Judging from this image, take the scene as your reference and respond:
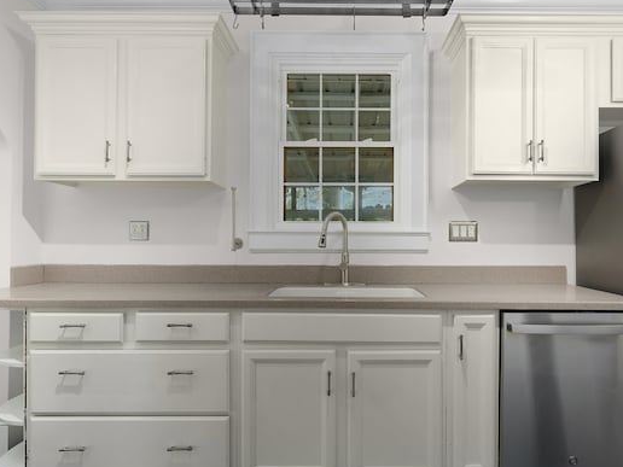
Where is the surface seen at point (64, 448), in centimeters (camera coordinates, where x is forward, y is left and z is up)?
(209, 110, -96)

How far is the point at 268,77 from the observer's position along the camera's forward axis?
9.06 feet

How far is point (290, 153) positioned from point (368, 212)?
23.6 inches

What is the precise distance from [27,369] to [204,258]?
3.41 feet

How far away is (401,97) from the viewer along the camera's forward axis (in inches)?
107

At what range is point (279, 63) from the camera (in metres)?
2.77

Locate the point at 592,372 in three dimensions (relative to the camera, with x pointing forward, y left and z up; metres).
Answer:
(1.93, -1.22, -0.61)

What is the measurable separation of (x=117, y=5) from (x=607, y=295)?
10.4ft

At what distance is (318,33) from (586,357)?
88.0 inches

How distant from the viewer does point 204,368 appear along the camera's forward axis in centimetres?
207

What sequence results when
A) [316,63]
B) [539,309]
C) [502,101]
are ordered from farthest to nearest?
1. [316,63]
2. [502,101]
3. [539,309]

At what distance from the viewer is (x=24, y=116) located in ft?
8.81

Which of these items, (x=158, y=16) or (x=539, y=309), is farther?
(x=158, y=16)

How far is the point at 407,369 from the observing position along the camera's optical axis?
6.65ft

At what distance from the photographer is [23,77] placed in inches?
106

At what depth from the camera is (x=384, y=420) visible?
203cm

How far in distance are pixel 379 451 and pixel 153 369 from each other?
108 cm

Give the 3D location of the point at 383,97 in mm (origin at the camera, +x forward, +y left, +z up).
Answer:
(2785, -441, 832)

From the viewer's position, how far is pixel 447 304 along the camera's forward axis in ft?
6.55

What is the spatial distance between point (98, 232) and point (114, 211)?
0.51ft

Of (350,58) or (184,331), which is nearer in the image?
(184,331)

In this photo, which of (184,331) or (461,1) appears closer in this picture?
(184,331)

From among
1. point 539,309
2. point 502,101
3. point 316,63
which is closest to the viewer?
point 539,309
